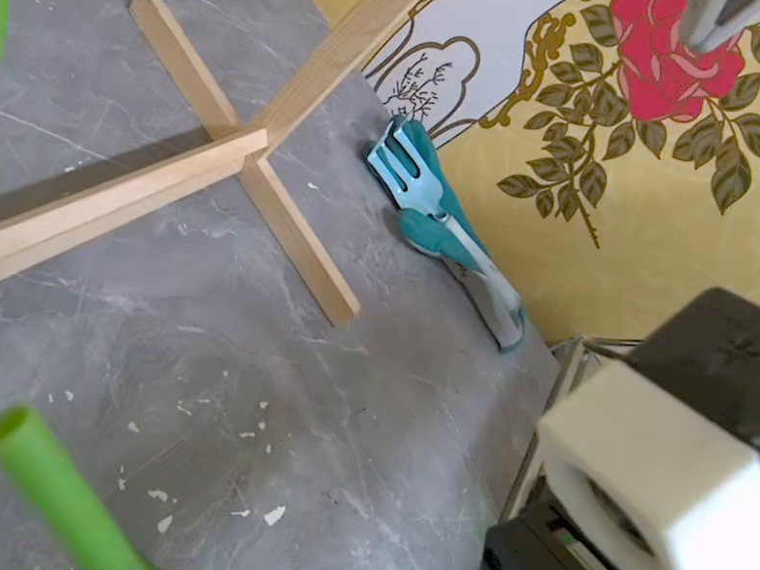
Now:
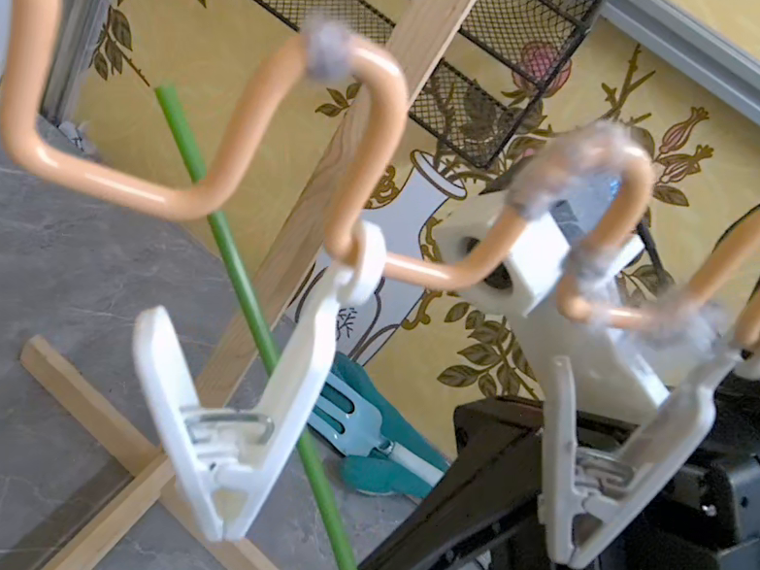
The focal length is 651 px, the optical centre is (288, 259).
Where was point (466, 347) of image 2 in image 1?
[536, 158]
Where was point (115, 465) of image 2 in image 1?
[202, 131]
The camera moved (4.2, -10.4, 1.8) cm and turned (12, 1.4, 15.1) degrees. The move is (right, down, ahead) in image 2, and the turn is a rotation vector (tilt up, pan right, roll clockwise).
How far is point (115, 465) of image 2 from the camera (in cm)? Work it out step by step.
In image 1: (202, 131)
Lens distortion: small, but non-square pixels can throw off triangulation
Depth by eye ≈ 46.6 cm
